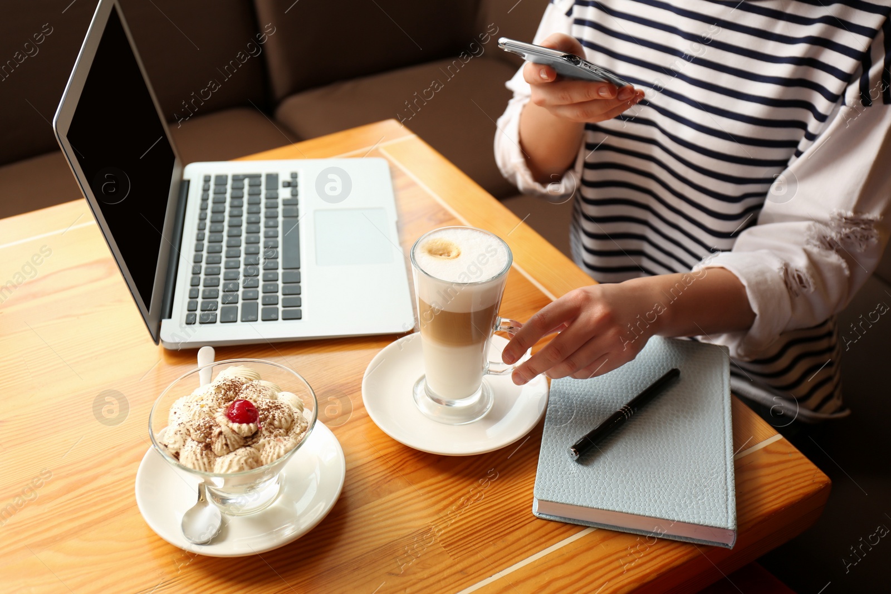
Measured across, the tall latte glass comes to 80 mm.
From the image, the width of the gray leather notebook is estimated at 147 mm.
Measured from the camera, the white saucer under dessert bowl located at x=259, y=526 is 627 mm away.
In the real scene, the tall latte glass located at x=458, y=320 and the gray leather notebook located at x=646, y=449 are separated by 179 mm, point to point.
